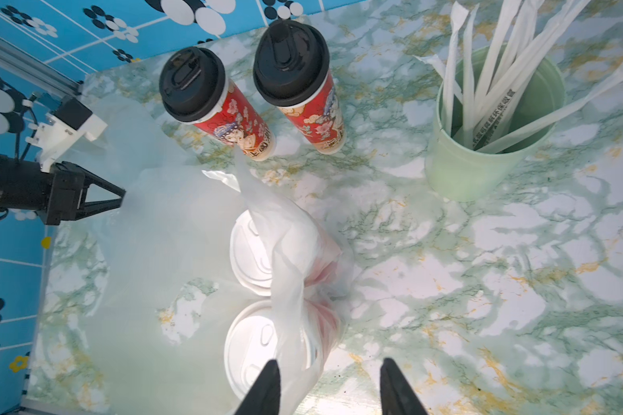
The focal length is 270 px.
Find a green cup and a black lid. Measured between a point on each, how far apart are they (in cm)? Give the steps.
Green cup: at (464, 174), depth ≈ 28.5 cm
Black lid: at (292, 56), depth ≈ 27.9 cm
Difference across the image ≈ 21.6 cm
Depth difference = 28.5 - 27.9 = 0.6 cm
Distance = sqrt(difference across the image^2 + depth difference^2) = sqrt(21.6^2 + 0.6^2) = 21.6 cm
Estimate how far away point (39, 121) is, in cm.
63.5
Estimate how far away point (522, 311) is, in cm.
33.7
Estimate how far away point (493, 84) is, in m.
0.253
